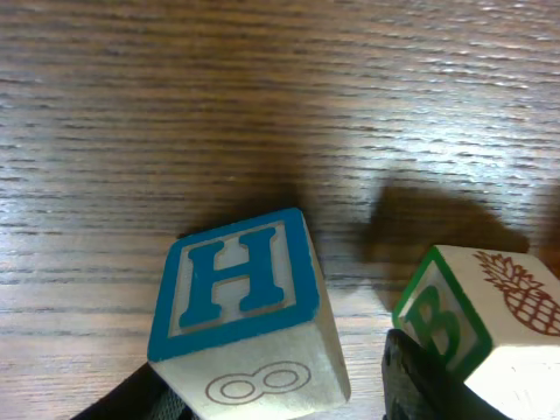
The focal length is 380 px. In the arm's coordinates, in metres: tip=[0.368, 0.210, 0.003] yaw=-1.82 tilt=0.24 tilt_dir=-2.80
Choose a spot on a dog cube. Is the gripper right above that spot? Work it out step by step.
Dog cube: at (245, 355)
Going straight down, the gripper lands at: (287, 312)
Offset right in the picture ≈ -0.010 m
Offset up in the picture ≈ 0.028 m, ignoring height (the point only appears below the landing spot because of the viewpoint)
Picture right, in the arm's axes = (cos(yaw), sin(yaw)) = (cos(-1.82), sin(-1.82)) = (-0.247, -0.969)
Picture up, in the arm's axes = (-sin(yaw), cos(yaw)) = (0.969, -0.247)
Move = offset right × picture right + offset up × picture up = -0.010 × (-0.247, -0.969) + 0.028 × (0.969, -0.247) = (0.030, 0.003) m
New position = tip + move = (0.368, 0.210) + (0.030, 0.003) = (0.398, 0.213) m
Distance to move = √(0.030² + 0.003²) = 0.030 m
Lined up (within 0.02 m)? 0.030 ≥ 0.02, so no
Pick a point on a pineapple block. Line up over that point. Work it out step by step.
Pineapple block: at (487, 309)
Going straight down, the gripper lands at: (287, 312)
Offset right in the picture ≈ 0.039 m
Offset up in the picture ≈ 0.021 m
Picture right, in the arm's axes = (cos(yaw), sin(yaw)) = (cos(-1.82), sin(-1.82)) = (-0.247, -0.969)
Picture up, in the arm's axes = (-sin(yaw), cos(yaw)) = (0.969, -0.247)
Move = offset right × picture right + offset up × picture up = 0.039 × (-0.247, -0.969) + 0.021 × (0.969, -0.247) = (0.011, -0.043) m
New position = tip + move = (0.368, 0.210) + (0.011, -0.043) = (0.379, 0.167) m
Distance to move = √(0.011² + (-0.043)²) = 0.044 m
Lined up already (within 0.02 m)? 0.044 ≥ 0.02, so no
